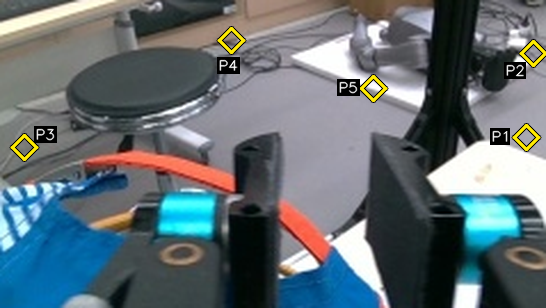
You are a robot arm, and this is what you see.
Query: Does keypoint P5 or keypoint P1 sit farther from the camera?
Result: Keypoint P5.
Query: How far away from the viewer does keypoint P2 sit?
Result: 7.8 feet.
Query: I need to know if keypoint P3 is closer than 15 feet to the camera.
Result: Yes.
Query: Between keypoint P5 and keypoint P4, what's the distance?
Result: 3.2 feet.
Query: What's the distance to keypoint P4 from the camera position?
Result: 9.0 feet.
